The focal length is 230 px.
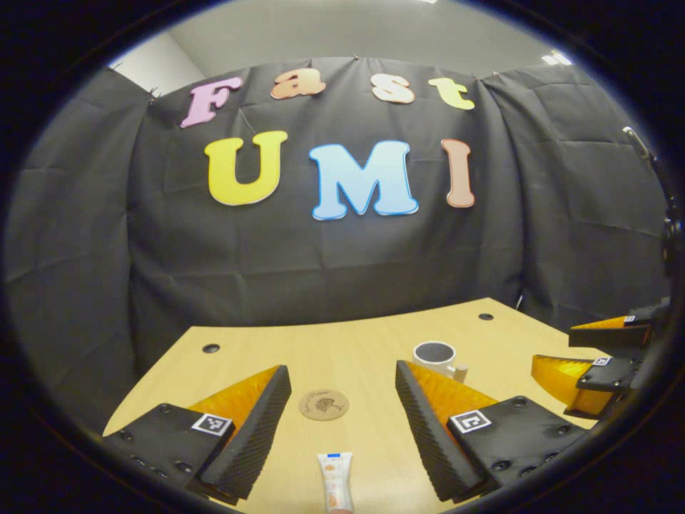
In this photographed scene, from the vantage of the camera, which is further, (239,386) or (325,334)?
(325,334)

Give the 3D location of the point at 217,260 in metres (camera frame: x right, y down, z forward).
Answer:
(-0.513, 0.011, 0.836)

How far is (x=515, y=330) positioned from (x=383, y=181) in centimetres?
79.0

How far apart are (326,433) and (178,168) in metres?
1.156

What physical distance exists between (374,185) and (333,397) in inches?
32.25

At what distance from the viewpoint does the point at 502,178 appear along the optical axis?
3.022ft

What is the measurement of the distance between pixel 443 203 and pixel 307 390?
0.933m

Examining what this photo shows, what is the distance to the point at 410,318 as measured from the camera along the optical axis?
2.453 feet

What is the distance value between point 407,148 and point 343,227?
1.596 feet

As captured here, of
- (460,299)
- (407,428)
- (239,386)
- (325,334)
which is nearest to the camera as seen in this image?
(239,386)

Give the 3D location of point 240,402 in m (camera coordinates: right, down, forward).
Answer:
(-0.049, 0.077, 0.079)

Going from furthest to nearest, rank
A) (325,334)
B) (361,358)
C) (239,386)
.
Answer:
(325,334), (361,358), (239,386)

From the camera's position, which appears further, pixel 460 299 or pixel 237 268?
pixel 460 299

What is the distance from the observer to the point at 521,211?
3.163 ft

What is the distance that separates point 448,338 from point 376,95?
114.9 cm

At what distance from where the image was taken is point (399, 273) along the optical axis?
93.1cm

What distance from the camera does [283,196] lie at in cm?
83.3

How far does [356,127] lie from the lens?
81.7cm

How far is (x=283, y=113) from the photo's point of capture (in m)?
0.770

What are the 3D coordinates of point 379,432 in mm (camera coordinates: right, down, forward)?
(63, 332, 269)

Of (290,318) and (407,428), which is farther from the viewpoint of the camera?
(290,318)

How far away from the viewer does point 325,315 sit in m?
0.922

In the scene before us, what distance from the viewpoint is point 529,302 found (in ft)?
3.064
